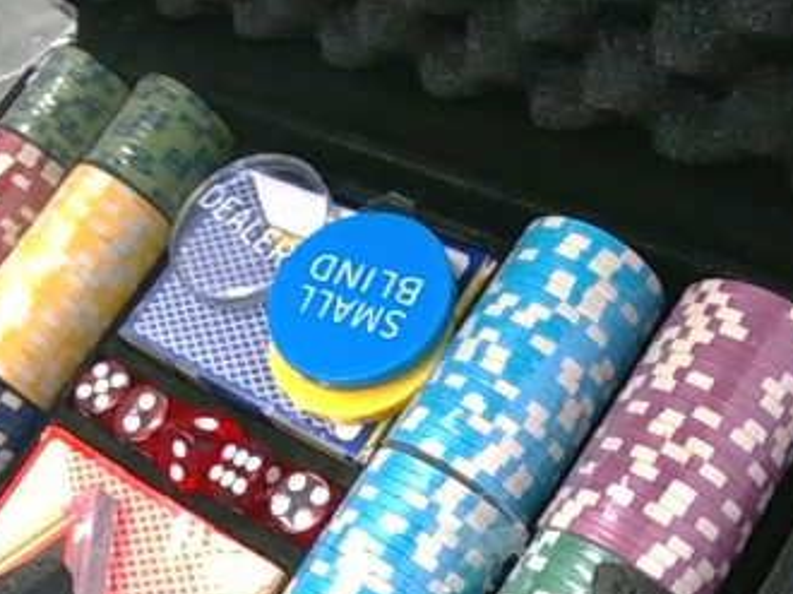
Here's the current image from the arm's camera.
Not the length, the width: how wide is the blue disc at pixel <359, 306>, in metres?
Probably around 0.049 m.

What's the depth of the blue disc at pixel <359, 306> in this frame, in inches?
It's 10.4 in away.

